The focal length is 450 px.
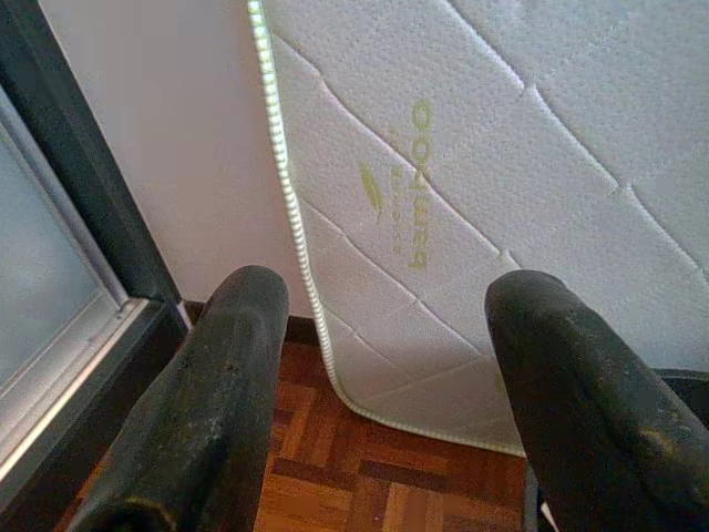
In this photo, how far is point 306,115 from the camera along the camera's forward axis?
35.4 cm

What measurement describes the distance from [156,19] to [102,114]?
0.179 meters

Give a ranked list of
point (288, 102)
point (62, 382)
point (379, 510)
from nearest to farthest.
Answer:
point (288, 102) < point (379, 510) < point (62, 382)

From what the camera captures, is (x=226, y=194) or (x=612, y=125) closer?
(x=612, y=125)

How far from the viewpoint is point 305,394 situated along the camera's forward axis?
2.383 ft

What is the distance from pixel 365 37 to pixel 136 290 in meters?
0.642

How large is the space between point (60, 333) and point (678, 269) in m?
0.803

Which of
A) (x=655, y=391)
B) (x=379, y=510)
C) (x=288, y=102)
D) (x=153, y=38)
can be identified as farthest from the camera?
(x=379, y=510)

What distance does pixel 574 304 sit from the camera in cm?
8.1

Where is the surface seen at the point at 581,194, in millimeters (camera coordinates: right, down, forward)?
(169, -57, 339)

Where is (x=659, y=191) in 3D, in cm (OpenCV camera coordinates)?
(21.8, -5.7, 32.2)

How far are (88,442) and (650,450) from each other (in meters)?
0.784

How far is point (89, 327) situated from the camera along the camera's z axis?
2.389ft

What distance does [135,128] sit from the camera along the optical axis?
1.902 ft

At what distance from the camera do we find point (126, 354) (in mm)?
729

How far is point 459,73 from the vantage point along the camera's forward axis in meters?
0.302

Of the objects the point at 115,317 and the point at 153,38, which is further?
the point at 115,317

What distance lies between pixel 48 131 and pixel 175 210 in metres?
0.183

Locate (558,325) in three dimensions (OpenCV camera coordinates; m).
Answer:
(0.034, 0.010, 0.076)

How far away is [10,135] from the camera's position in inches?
22.65

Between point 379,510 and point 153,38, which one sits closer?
point 153,38

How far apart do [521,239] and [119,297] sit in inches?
26.63

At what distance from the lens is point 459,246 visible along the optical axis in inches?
15.86
